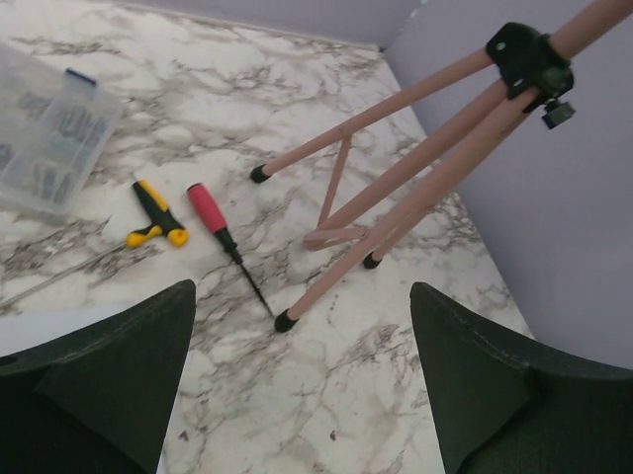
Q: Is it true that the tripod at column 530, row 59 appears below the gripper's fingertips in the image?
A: no
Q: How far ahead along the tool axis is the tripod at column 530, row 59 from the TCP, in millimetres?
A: 158
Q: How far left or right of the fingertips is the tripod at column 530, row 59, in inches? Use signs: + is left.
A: -5.4
